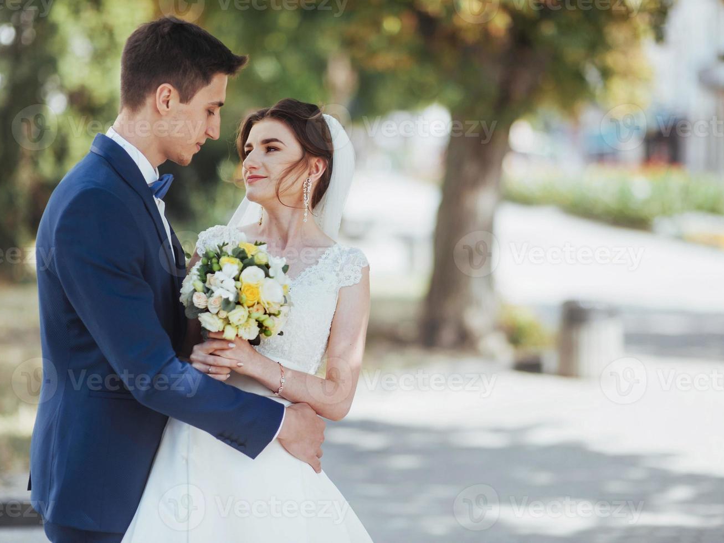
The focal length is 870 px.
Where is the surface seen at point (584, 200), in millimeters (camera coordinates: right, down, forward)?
(7463, -2391, 29098)

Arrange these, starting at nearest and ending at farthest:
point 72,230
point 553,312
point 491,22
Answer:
point 72,230 → point 491,22 → point 553,312

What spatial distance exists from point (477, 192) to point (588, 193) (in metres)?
18.9

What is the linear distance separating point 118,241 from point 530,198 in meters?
30.8

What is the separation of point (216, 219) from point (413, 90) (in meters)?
5.41

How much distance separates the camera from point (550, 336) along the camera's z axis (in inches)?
469

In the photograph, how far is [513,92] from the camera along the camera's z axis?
1051cm

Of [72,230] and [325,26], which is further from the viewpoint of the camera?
[325,26]

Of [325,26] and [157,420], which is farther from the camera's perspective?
[325,26]

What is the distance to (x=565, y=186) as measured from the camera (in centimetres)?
3087

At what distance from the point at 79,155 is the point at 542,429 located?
40.0 ft

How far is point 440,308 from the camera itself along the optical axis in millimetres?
11299

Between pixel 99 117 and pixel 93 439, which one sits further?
pixel 99 117

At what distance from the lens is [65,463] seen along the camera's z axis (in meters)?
2.55

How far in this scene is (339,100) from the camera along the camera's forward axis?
24582 mm

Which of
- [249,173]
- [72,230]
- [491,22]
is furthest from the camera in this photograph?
[491,22]

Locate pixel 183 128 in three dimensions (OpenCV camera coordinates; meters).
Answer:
(-0.55, -0.44, 2.68)

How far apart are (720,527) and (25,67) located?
14.9 metres

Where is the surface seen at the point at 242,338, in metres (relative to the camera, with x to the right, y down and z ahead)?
(-0.37, 0.21, 2.68)

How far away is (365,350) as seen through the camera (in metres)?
11.1

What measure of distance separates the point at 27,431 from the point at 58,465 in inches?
220

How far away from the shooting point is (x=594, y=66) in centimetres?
1021

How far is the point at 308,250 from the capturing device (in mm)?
3152
